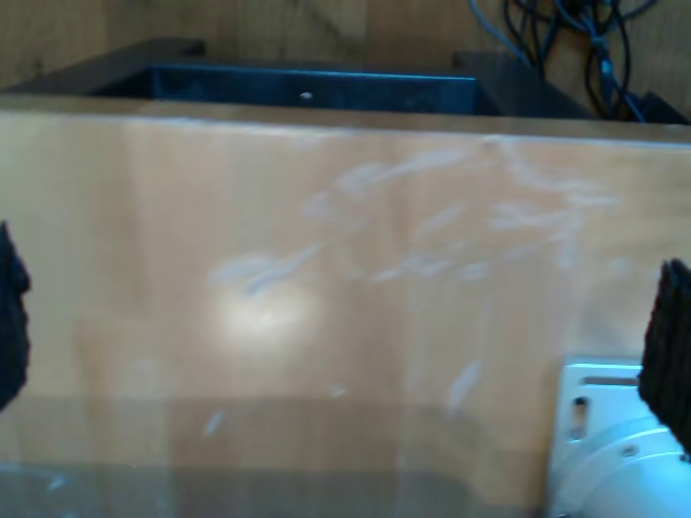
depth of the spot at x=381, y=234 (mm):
313
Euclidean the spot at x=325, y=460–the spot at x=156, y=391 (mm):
101
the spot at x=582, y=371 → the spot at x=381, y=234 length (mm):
125
